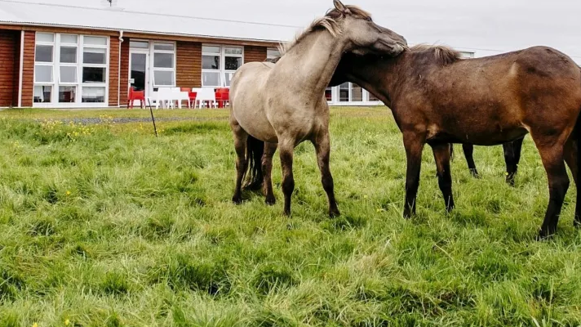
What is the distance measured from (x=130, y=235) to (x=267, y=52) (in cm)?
2246

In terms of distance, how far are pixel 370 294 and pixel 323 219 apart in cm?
172

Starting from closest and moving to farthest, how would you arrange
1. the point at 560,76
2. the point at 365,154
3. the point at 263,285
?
the point at 263,285, the point at 560,76, the point at 365,154

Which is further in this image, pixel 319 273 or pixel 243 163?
pixel 243 163

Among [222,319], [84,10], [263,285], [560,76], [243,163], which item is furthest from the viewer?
[84,10]

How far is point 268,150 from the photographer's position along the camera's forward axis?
5424mm

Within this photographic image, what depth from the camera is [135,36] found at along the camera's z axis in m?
21.2

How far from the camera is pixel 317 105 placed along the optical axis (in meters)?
5.09

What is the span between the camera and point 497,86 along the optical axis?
14.9ft

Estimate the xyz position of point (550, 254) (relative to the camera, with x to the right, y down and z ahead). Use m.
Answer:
(1.86, 0.65, 3.92)

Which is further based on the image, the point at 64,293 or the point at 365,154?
the point at 365,154

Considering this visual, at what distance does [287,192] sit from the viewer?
4.94 metres

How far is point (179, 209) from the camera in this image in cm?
474

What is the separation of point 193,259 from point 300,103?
7.13 feet

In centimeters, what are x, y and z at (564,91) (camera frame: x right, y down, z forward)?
(221, -62, 431)

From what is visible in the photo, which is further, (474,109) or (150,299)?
(474,109)

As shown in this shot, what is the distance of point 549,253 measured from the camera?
3.97 metres

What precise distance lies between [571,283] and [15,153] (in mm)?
7057

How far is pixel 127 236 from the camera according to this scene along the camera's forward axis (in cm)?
397

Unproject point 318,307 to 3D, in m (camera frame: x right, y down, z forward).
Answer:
(0.14, 0.83, 2.88)

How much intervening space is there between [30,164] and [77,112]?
34.4 feet

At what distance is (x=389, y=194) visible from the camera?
19.4 feet

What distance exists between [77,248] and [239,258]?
52.9 inches
